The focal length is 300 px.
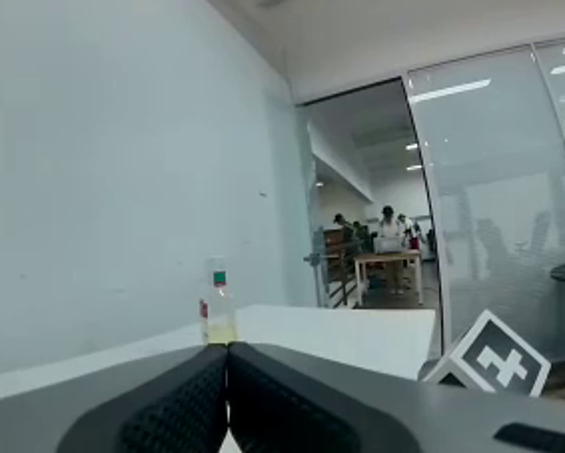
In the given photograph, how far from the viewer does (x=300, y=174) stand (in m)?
2.377

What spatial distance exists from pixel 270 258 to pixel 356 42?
1.999 meters

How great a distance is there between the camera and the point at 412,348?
1.822ft

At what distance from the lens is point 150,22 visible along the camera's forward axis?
0.952 meters

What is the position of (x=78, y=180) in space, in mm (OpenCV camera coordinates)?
(-531, -117, 676)

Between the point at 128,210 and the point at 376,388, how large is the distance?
2.962ft

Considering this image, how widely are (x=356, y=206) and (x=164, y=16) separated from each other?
327.5 cm

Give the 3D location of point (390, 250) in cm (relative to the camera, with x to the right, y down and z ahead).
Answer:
(139.4, 31.5, 390.9)

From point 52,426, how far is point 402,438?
7.6 cm

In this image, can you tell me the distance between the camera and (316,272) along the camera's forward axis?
7.978ft

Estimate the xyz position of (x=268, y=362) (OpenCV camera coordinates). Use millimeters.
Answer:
(-4, 44, 94)

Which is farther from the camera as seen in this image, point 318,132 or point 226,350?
point 318,132

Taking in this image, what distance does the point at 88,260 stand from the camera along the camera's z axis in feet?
2.271

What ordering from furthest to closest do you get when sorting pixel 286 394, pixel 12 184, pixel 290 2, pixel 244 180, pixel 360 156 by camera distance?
pixel 360 156
pixel 290 2
pixel 244 180
pixel 12 184
pixel 286 394

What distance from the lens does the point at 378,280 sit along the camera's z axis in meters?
4.247

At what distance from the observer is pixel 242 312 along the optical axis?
3.077 feet

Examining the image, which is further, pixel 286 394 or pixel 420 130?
pixel 420 130

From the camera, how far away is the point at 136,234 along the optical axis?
855 millimetres

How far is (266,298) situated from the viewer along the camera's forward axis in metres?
1.618

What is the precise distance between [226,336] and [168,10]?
1.304m

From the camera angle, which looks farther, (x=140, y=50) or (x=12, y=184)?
(x=140, y=50)

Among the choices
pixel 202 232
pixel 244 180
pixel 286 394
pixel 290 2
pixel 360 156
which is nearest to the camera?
pixel 286 394

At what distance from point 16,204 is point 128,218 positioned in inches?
13.27
